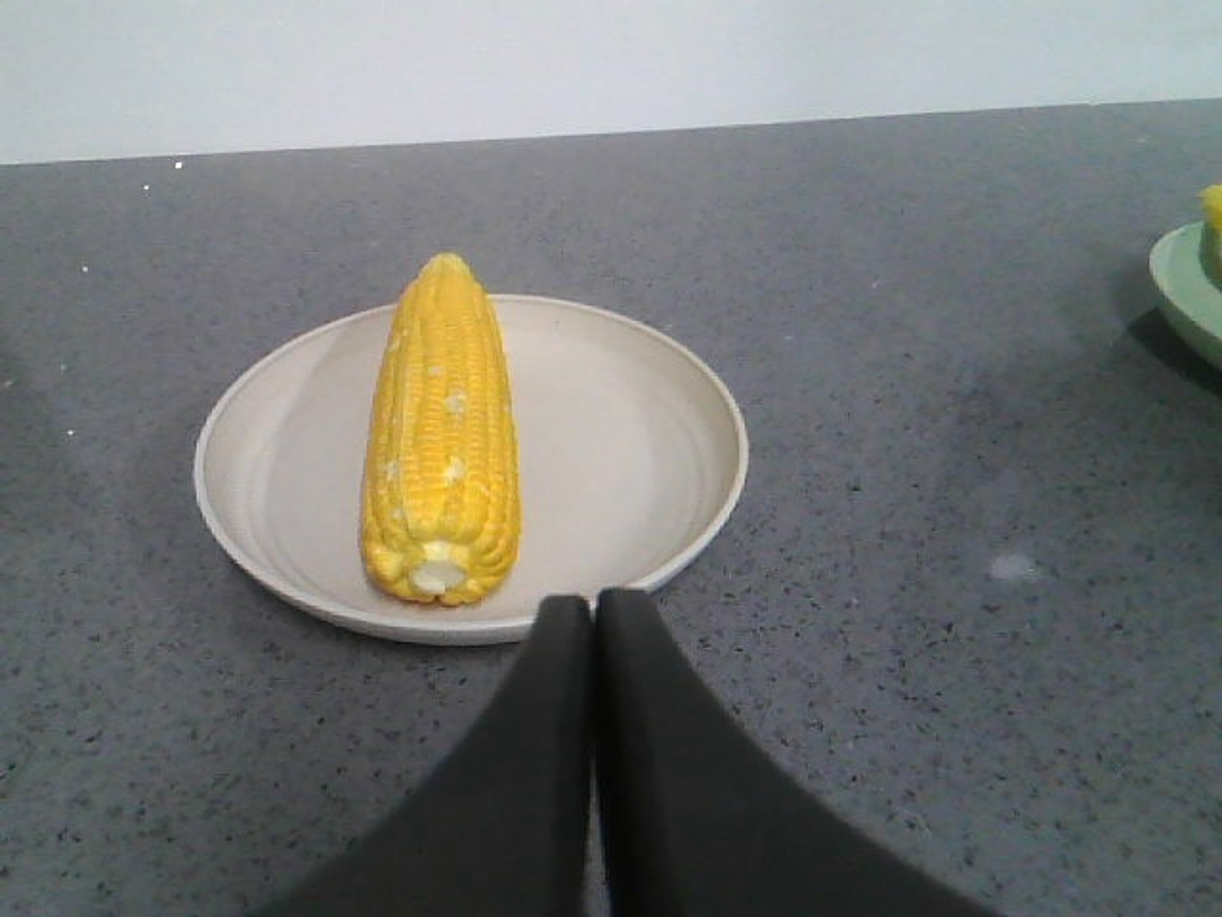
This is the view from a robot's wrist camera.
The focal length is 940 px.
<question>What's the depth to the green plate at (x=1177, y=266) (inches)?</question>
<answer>About 18.7 inches.</answer>
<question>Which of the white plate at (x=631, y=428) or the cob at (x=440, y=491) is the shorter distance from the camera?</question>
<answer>The cob sits closer.</answer>
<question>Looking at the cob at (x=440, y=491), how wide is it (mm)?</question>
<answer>Roughly 48 millimeters.</answer>
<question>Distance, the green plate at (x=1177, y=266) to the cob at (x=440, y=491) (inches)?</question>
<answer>My estimate is 15.8 inches.</answer>
